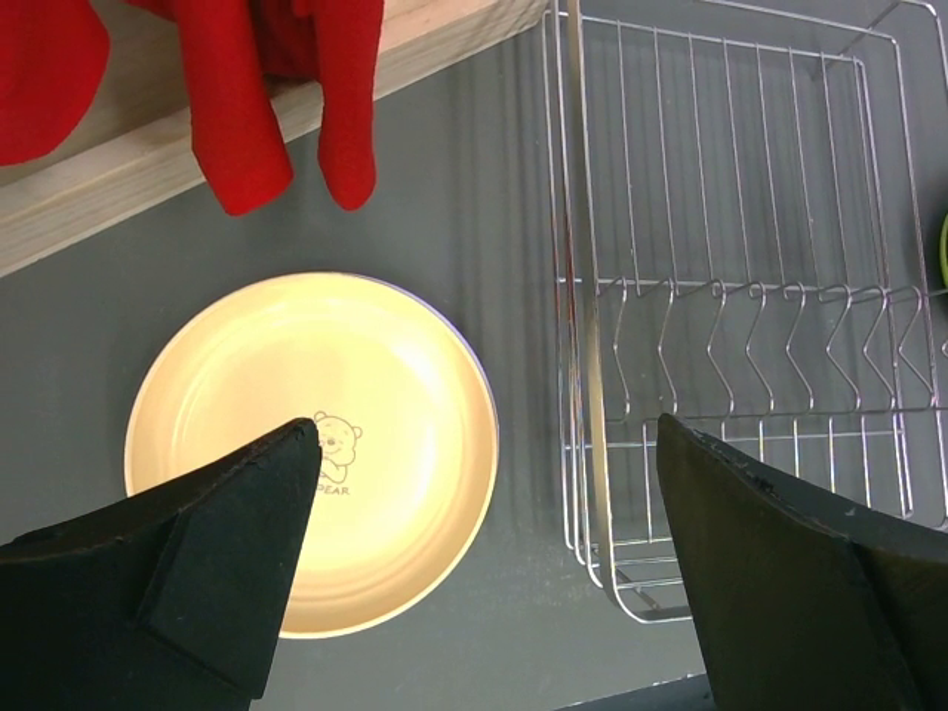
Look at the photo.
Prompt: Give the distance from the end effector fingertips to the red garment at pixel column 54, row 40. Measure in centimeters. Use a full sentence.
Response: The gap between the jaw tips and the red garment at pixel column 54, row 40 is about 15.5 centimeters.

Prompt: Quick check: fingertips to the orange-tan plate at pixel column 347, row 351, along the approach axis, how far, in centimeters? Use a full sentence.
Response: Along the tool axis, the orange-tan plate at pixel column 347, row 351 sits beyond the tool tip by 14.7 centimeters.

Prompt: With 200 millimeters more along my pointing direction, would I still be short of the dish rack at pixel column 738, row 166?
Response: yes

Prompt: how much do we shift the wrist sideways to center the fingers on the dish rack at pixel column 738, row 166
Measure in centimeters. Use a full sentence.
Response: Centering the tool tip on the dish rack at pixel column 738, row 166 calls for a sideways translation of 19.9 centimeters right.

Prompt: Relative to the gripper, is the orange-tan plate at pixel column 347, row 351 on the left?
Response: yes

